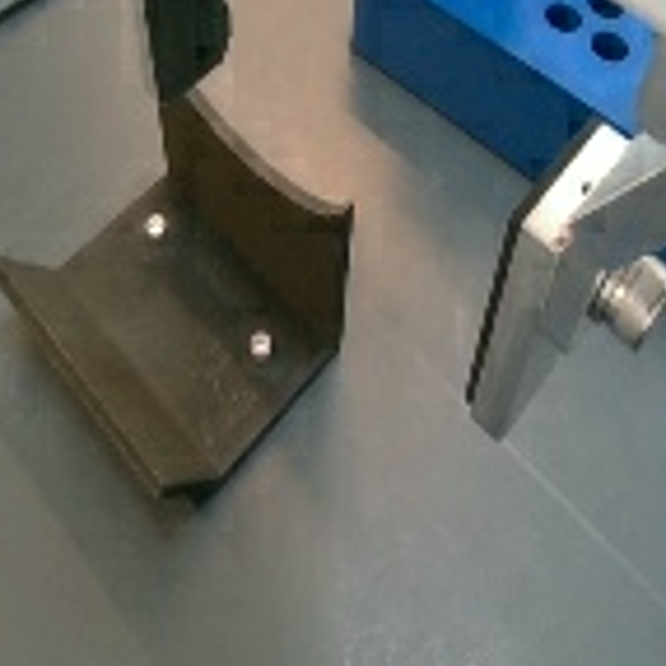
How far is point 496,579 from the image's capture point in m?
0.300

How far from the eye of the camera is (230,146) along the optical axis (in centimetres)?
31.9

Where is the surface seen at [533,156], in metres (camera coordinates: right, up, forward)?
(0.105, 0.070, 0.390)

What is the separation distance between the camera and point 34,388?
1.070ft

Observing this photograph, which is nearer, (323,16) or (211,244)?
(211,244)

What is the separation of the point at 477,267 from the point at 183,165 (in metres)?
0.152

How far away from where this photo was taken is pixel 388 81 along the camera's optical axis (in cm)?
43.1

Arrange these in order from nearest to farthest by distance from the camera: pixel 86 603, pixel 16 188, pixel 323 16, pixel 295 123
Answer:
pixel 86 603, pixel 16 188, pixel 295 123, pixel 323 16

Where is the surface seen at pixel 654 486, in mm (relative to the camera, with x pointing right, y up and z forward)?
(140, -50, 323)

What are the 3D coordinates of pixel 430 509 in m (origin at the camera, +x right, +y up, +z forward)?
(0.041, -0.057, 0.312)

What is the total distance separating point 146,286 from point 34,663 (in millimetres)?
137

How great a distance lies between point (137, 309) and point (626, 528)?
23.0cm

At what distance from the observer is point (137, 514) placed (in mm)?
303

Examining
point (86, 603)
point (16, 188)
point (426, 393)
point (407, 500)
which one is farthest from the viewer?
point (16, 188)

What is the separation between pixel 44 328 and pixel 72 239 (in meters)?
0.078

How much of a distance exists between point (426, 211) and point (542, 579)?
155mm

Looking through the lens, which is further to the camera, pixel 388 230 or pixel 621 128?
pixel 388 230

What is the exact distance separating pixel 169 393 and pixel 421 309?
0.410ft

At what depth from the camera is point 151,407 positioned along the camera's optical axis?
1.013 ft

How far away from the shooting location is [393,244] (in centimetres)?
37.6

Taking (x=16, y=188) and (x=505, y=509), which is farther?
(x=16, y=188)

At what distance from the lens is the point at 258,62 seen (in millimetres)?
432

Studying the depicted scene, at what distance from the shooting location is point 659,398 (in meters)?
0.343
